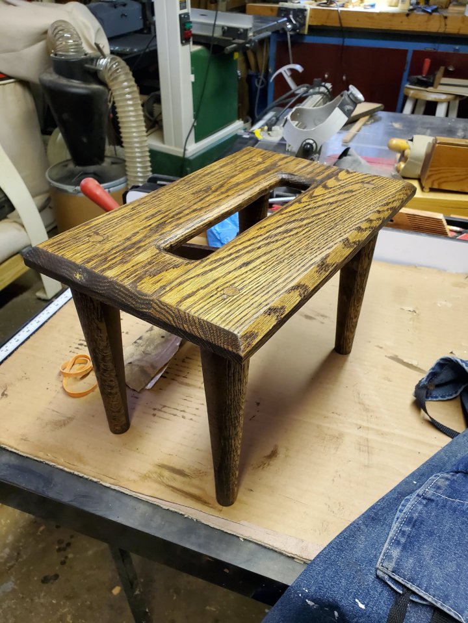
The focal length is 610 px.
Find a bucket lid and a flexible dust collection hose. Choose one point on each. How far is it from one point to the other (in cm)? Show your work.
Bucket lid: at (78, 173), depth ≈ 225.2 cm
Flexible dust collection hose: at (120, 95), depth ≈ 211.1 cm
Gap across the image ≈ 30.3 cm
Depth gap = 225.2 - 211.1 = 14.1 cm
Straight-line distance = sqrt(gap across the image^2 + depth gap^2) = sqrt(30.3^2 + 14.1^2) = 33.4 cm
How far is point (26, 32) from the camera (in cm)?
215.9
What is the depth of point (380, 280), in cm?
152.4
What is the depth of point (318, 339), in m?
1.38
